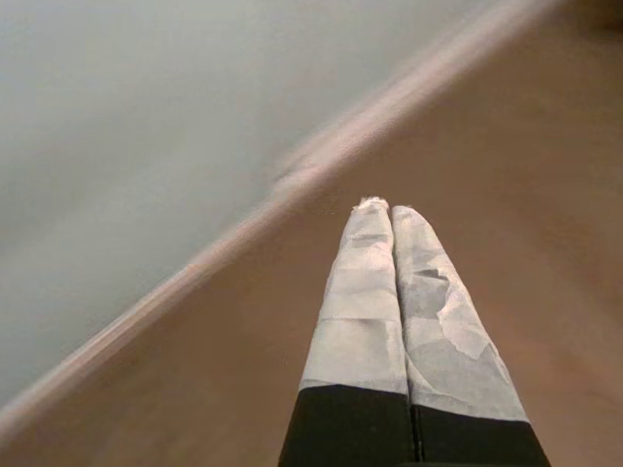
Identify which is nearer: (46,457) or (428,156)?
(46,457)

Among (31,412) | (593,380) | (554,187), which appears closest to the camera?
(31,412)

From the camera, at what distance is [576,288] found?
99.1 cm

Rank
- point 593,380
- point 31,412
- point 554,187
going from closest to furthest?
point 31,412, point 593,380, point 554,187

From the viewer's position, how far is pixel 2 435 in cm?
71.3

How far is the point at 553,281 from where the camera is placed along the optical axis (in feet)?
3.265

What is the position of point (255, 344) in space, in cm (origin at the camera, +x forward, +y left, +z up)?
(88.0, 9.8, -19.3)

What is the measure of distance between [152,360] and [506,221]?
0.757 meters

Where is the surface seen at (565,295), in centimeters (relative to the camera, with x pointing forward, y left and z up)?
(98.3, -50.8, -12.4)

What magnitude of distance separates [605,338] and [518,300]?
0.597 feet

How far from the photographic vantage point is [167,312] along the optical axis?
87.0 centimetres

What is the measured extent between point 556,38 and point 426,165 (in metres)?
0.551

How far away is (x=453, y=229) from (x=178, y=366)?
599 millimetres

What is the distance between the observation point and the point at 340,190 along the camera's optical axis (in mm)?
1021

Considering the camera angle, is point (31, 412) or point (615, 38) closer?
point (31, 412)

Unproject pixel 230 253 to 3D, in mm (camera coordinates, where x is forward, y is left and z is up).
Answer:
(901, 142, -36)

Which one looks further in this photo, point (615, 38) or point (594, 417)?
point (615, 38)

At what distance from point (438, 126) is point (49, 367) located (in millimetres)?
871

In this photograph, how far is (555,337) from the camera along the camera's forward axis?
3.080 feet

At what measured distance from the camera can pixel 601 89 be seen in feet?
4.000

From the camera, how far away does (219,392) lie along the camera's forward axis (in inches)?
32.84

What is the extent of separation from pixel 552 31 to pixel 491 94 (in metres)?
0.289

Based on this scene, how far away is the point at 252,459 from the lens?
2.610ft
